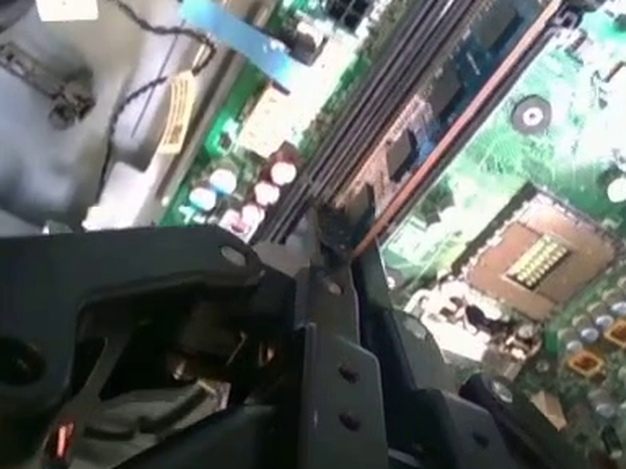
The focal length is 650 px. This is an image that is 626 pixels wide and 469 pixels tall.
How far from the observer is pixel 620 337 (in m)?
0.23

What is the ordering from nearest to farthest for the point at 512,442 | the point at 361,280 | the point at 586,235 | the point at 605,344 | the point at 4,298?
the point at 4,298, the point at 512,442, the point at 361,280, the point at 586,235, the point at 605,344

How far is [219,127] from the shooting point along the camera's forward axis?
8.03 inches

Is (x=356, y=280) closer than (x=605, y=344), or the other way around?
(x=356, y=280)

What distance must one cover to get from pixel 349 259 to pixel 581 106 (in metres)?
0.10

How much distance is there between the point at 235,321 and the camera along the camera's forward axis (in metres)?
0.11

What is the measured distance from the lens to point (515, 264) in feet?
0.74

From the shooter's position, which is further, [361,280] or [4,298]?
[361,280]

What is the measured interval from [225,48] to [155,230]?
0.11 meters

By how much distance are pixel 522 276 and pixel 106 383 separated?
16.8 centimetres

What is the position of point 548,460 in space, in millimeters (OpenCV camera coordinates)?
(38, 36, 101)

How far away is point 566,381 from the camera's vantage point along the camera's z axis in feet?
0.84

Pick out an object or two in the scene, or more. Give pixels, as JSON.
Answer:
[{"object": "ram", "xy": [480, 57]}]

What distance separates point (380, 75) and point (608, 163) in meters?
0.08

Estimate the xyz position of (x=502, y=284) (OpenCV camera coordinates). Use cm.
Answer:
(6.8, 1.8, 22.9)

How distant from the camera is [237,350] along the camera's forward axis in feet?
0.37

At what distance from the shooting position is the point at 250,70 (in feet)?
0.63

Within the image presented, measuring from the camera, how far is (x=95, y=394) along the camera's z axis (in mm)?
92
